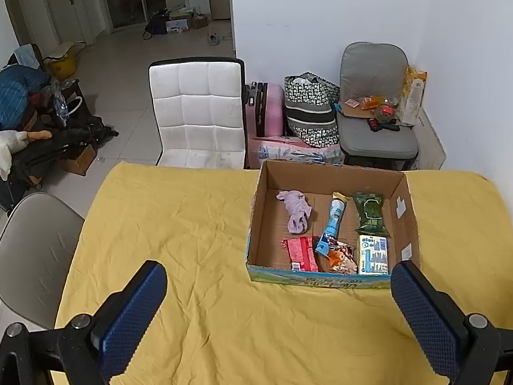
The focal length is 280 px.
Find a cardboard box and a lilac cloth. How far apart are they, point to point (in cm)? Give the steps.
Cardboard box: at (408, 208), depth: about 57.6 cm
Lilac cloth: at (297, 208), depth: about 62.0 cm
Gap in the image plane: about 25.2 cm
Depth gap = 62.0 - 57.6 = 4.4 cm
Total distance = sqrt(gap in the image plane^2 + depth gap^2) = sqrt(25.2^2 + 4.4^2) = 25.6 cm
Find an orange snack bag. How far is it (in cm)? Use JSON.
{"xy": [339, 261], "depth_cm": 56.4}
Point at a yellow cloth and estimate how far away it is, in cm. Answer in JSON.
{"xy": [195, 235], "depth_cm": 62.2}
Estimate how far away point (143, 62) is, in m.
2.766
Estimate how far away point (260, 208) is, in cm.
62.9
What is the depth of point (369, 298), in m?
0.532
